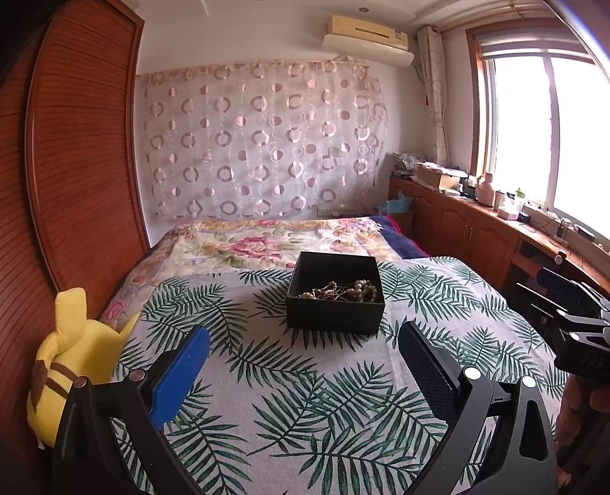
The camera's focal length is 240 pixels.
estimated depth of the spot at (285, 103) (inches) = 67.4
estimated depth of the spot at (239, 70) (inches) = 58.5
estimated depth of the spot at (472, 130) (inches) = 54.6
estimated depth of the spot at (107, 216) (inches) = 29.9
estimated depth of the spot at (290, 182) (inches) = 81.3
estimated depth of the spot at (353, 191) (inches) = 85.4
